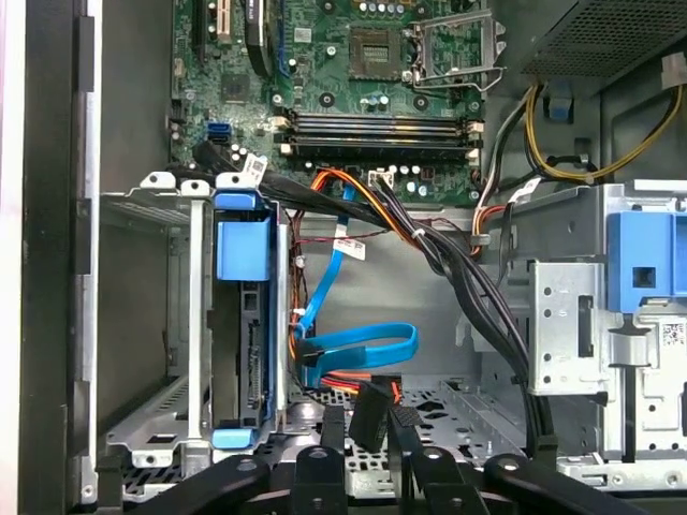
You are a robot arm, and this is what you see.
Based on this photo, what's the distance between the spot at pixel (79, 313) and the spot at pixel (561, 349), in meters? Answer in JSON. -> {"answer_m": 0.210}
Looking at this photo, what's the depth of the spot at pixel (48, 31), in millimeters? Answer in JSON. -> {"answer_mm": 169}
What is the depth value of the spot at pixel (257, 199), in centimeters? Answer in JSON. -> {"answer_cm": 19.3}
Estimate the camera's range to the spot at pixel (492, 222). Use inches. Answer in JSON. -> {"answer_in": 12.2}
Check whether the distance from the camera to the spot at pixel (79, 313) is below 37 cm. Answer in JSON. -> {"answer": true}
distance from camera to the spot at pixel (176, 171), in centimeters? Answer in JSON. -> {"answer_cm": 28.9}
